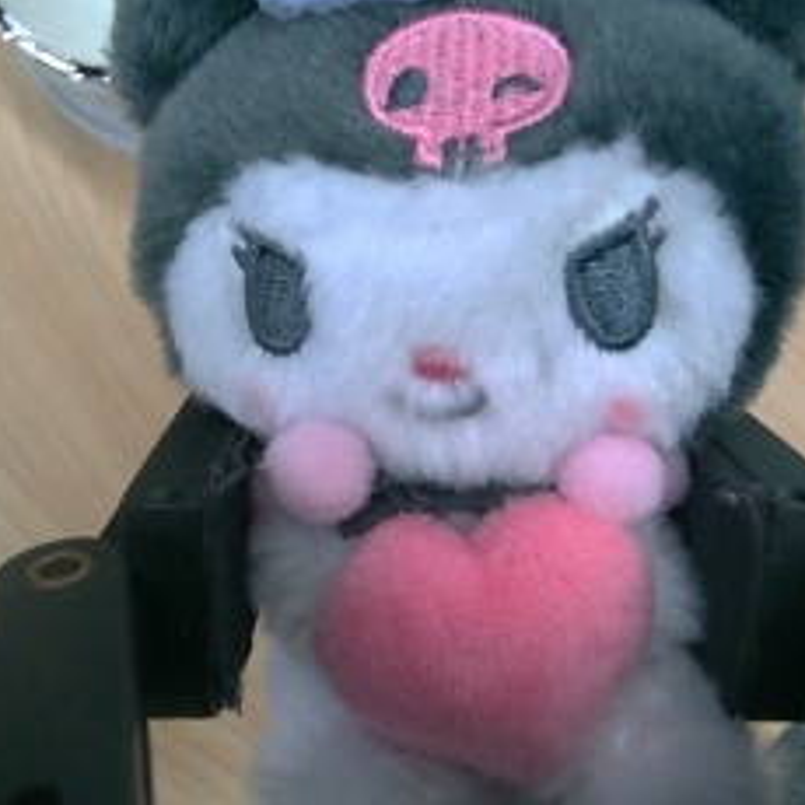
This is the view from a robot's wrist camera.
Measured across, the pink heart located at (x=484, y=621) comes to 2.6cm.
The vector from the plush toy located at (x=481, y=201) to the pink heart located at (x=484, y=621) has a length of 3.8cm.
